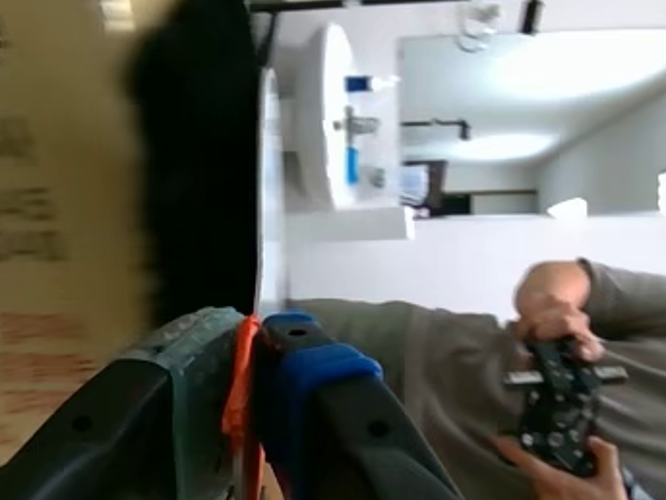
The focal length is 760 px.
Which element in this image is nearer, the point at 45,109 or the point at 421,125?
the point at 45,109

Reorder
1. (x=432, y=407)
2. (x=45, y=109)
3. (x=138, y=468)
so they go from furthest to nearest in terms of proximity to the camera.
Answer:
1. (x=432, y=407)
2. (x=45, y=109)
3. (x=138, y=468)

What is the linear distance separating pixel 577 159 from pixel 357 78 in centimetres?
78.5

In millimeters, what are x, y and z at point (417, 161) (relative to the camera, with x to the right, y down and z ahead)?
(279, -289, 2557)

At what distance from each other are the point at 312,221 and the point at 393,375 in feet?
4.351

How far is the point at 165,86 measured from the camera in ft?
0.403

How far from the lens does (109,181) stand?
0.121 m

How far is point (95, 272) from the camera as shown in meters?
0.130

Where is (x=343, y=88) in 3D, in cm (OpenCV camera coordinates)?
(3.1, -48.4, 234.0)

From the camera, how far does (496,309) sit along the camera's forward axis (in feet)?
8.107

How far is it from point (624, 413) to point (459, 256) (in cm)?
155.8

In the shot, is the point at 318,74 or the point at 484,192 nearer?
the point at 318,74

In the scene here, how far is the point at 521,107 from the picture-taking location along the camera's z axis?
2.570 m

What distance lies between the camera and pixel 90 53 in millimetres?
111

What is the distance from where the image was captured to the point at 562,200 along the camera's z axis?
2.566m

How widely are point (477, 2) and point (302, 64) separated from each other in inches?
23.31

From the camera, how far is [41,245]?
12.8 cm

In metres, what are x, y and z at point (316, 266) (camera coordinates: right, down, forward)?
(-0.055, 0.057, 2.507)

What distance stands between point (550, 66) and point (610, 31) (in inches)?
8.03

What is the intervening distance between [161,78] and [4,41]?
0.024 meters

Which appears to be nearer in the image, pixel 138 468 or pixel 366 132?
pixel 138 468

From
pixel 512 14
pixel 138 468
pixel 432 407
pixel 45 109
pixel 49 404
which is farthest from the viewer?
pixel 512 14

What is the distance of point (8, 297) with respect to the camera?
0.441ft
